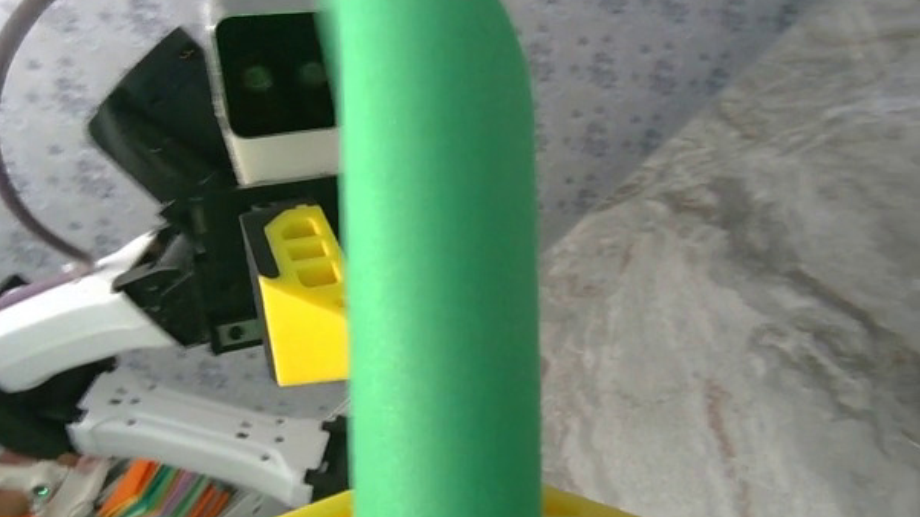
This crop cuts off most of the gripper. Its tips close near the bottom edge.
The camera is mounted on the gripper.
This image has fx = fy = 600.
1. Fingertips to the green paper located at column 433, row 92: how far in cm? A rough figure will do.
7 centimetres
